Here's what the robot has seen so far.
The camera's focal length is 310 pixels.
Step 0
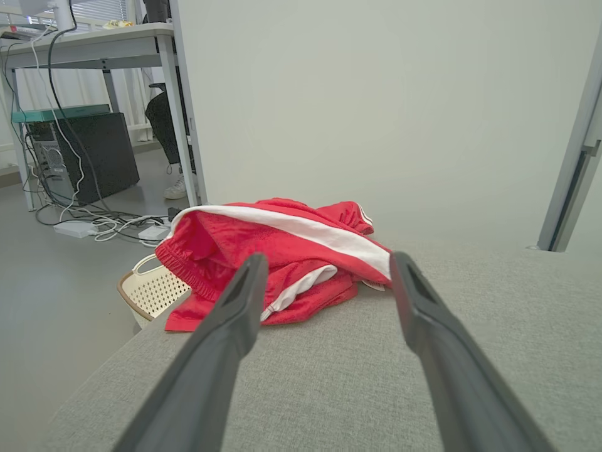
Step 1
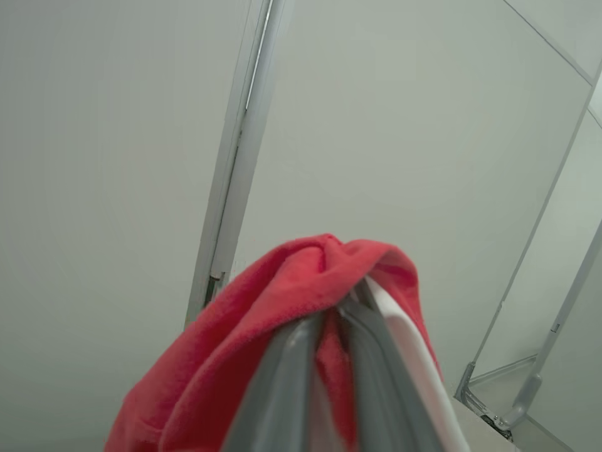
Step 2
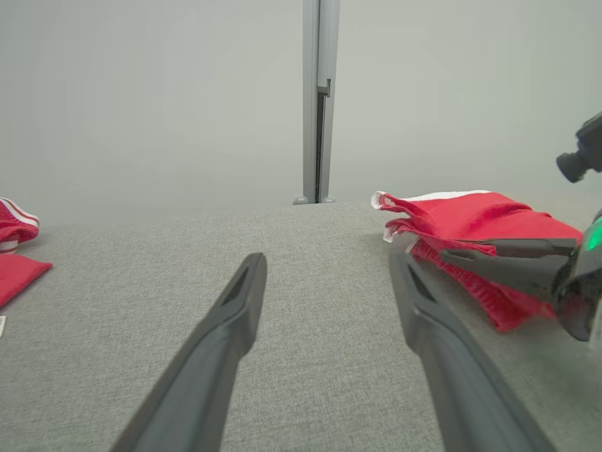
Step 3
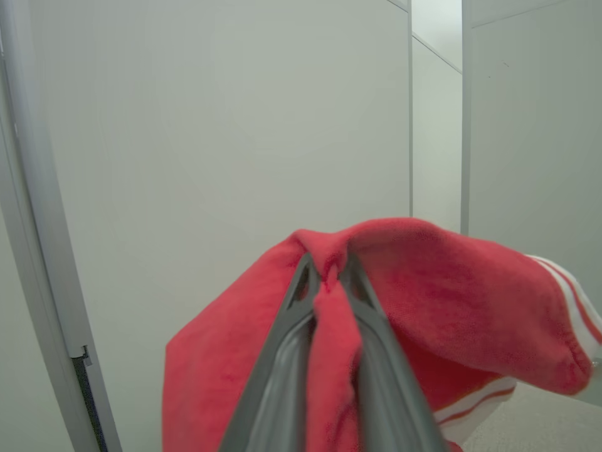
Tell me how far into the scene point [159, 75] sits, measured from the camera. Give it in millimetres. about 563 mm
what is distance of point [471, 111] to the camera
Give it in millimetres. about 855 mm
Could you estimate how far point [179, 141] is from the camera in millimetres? about 589 mm
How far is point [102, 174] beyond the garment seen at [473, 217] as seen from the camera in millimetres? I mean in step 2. about 407 mm
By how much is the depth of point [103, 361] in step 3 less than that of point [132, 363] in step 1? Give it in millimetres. 99 mm
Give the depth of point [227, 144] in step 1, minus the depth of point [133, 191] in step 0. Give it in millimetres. -1458 mm
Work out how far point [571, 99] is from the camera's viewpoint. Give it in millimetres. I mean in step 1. about 948 mm
